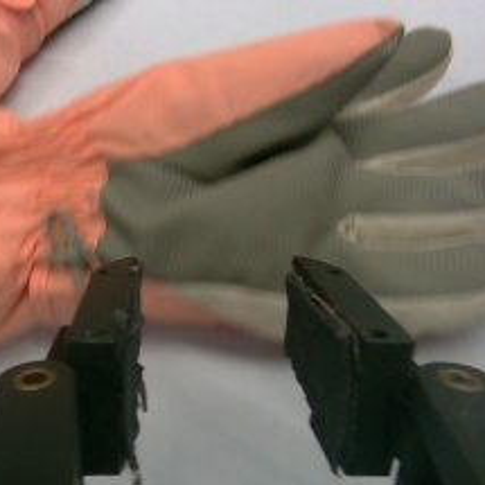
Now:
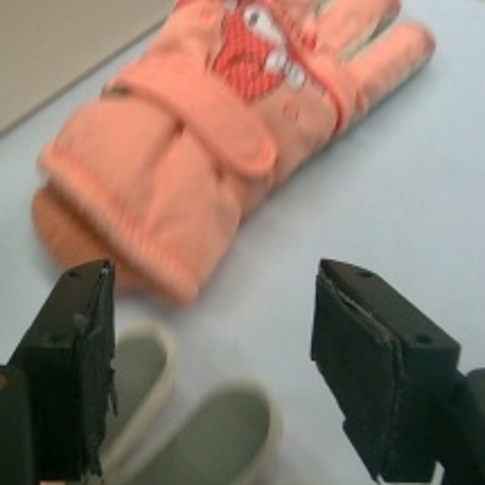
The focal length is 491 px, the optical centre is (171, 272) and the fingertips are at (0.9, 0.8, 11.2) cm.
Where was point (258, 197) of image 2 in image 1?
[32, 33]
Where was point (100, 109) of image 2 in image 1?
out of view
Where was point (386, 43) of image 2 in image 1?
out of view
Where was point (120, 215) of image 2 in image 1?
out of view
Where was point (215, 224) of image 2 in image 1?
out of view
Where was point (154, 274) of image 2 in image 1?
out of view
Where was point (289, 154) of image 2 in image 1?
[52, 1]
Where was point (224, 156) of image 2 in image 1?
out of view
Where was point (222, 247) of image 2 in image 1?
[7, 68]
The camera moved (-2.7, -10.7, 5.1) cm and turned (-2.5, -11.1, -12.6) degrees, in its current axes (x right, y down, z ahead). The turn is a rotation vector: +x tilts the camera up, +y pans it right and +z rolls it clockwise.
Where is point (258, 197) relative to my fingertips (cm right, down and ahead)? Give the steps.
Match in image 1: (32, 33)
Lens distortion: small
Corrected for the turn = (32, 33) rotated by (2.5, 11.1, 12.6) degrees = (185, -2)
Shift in y = -2 - 197 = -199 px
Pixels from centre = -2 - 272 = -274 px
Depth = (focal length × move down - pixels from centre × move ahead) / shift = (491 × (-10.7) - (-274) × 5.1) / (-199) = (-5253.7 - (-1397.4)) / (-199) = -3856.3 / (-199) = 19.4 cm
Right of the camera = (x - centre x) × depth / focal length = (258 - 171) × 19.4 / 491 = 3.4 cm
Down from the camera = (y - centre y) × depth / focal length = (197 - 272) × 19.4 / 491 = -3.0 cm
From the fingertips = (right, down, depth) - fingertips = (3.4, -3.0, 19.4) - (0.9, 0.8, 11.2) = (2.5, -3.8, 8.2) cm
Between the fingers? no
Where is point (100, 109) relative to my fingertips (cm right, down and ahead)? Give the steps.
Match in image 1: out of view, so can't triangulate
Estimated depth ≈ 18.0 cm
Right of the camera = (x - centre x) × depth / focal length = (100 - 171) × 18.0 / 491 = -2.6 cm
Down from the camera = (y - centre y) × depth / focal length = (109 - 272) × 18.0 / 491 = -6.0 cm
From the fingertips = (right, down, depth) - fingertips = (-2.6, -6.0, 18.0) - (0.9, 0.8, 11.2) = (-3.5, -6.8, 6.8) cm
Between the fingers? no
